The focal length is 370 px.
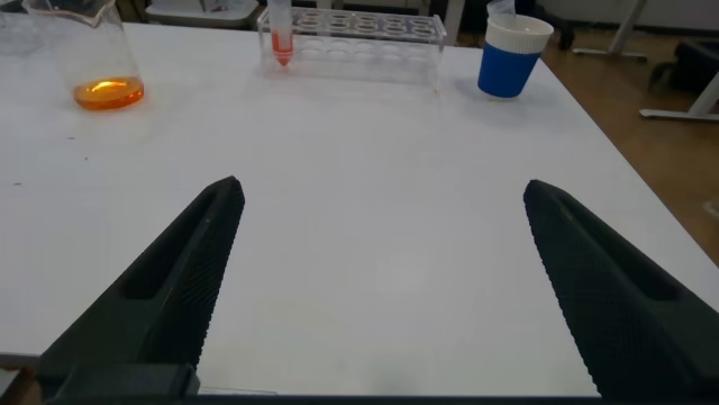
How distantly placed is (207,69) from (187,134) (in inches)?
6.58

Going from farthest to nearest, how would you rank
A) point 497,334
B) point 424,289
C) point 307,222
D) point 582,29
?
point 582,29 → point 307,222 → point 424,289 → point 497,334

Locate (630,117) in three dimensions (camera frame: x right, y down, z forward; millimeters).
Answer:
(1526, -494, 2007)

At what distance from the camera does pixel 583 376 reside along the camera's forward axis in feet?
0.756

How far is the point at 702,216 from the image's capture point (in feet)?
4.739

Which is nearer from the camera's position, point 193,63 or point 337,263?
point 337,263

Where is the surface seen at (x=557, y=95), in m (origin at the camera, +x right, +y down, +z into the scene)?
(0.285, -0.158, 0.513)

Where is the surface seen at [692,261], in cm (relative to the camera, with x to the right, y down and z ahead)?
(28.4, 4.6, 30.5)

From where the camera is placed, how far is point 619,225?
332 millimetres

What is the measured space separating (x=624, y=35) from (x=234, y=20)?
263.7 cm

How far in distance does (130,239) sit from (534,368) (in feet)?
1.014

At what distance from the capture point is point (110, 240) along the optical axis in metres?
0.287

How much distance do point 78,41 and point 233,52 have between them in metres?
0.227

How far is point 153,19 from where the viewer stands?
1991mm

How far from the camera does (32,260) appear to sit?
27.0 cm

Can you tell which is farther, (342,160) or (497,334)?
(342,160)

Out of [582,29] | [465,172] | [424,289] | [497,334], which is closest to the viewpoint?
[497,334]

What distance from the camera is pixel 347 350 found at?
23.4 centimetres

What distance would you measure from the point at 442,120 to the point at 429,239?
0.197m

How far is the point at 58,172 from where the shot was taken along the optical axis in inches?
13.45

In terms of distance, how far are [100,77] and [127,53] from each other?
0.140ft

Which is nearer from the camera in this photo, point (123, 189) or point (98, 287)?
point (98, 287)

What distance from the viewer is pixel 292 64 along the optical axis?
1.714ft
